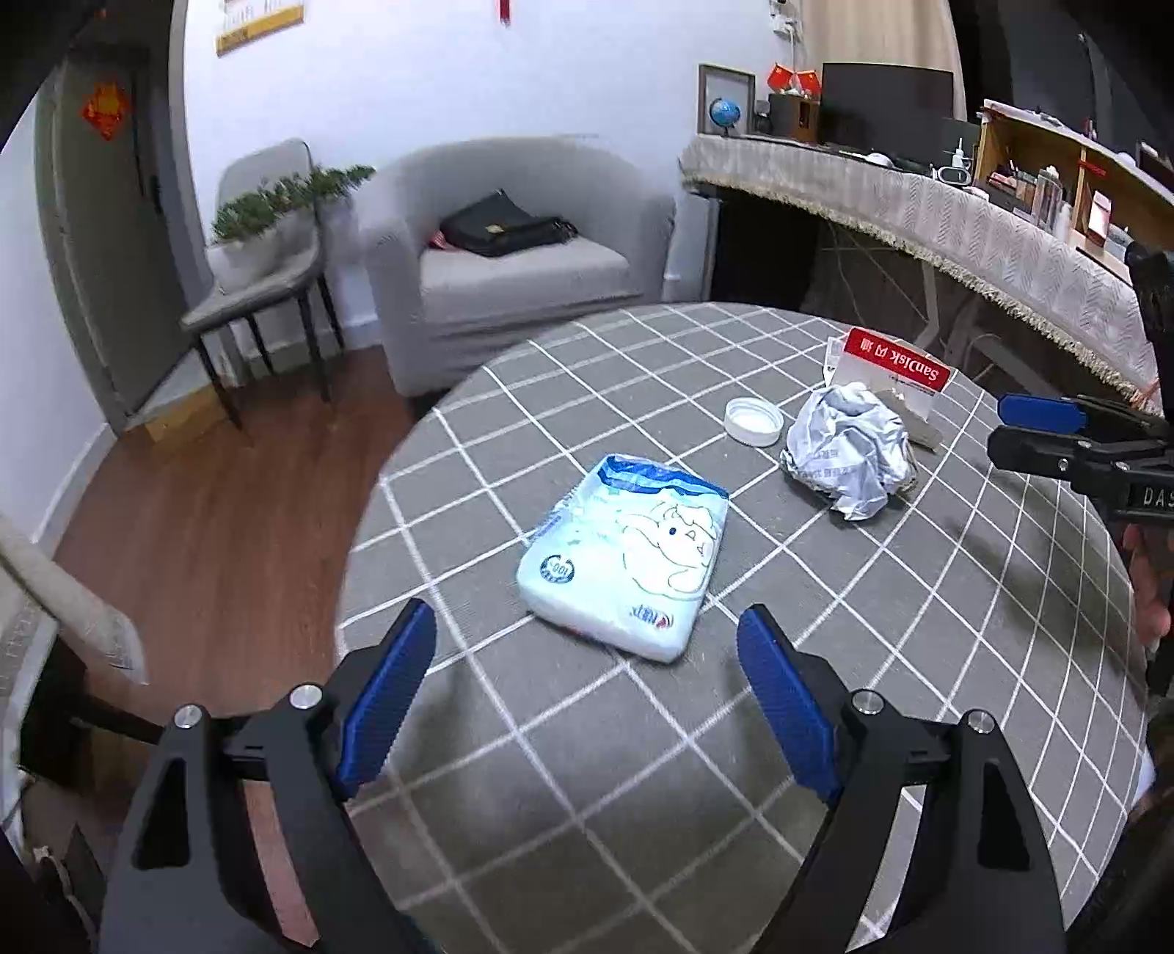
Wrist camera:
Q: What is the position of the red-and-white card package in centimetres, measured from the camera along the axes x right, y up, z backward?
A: 19.0, 7.0, -22.4
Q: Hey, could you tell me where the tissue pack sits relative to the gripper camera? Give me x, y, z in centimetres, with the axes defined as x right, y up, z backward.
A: 1.4, -2.2, -14.2
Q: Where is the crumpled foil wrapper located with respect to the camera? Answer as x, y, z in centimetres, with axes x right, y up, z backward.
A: 11.0, 1.5, -16.2
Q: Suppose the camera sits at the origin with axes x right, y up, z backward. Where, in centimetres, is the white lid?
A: 8.6, 3.3, -21.5
